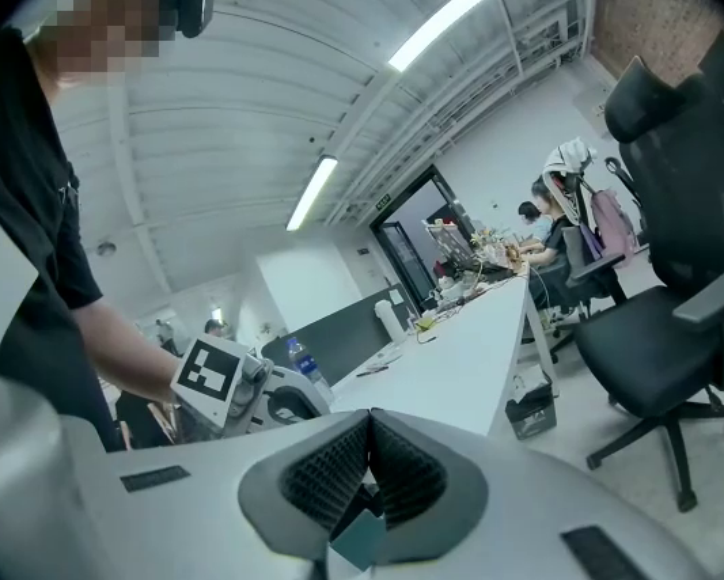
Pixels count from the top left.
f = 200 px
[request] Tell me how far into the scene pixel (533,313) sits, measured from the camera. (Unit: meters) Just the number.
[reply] 0.85
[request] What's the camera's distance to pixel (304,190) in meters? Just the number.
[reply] 2.10
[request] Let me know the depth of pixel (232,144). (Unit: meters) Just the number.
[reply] 1.56
